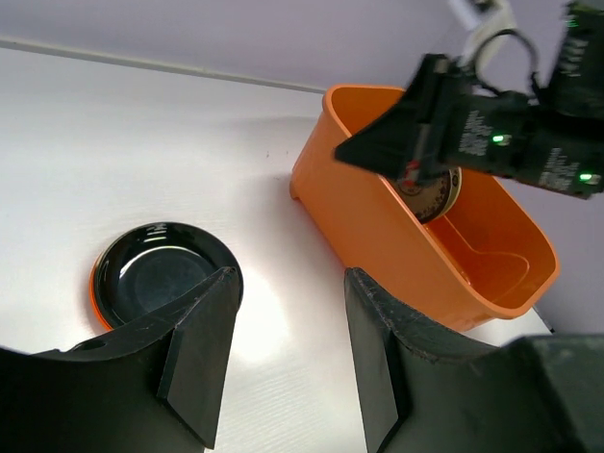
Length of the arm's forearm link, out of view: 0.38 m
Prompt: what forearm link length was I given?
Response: 0.38 m

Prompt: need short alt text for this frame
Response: Wrist-camera view of a black plate stacked on an orange-red one, with an orange container and a second black gripper to the right.

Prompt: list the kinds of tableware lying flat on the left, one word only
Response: Plates

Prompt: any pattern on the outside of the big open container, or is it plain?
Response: The outside of the container looks plain, with no pattern.

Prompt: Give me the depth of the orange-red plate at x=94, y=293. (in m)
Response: approx. 0.355 m

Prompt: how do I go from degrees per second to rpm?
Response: Divide degrees per second by 6 to get rpm.

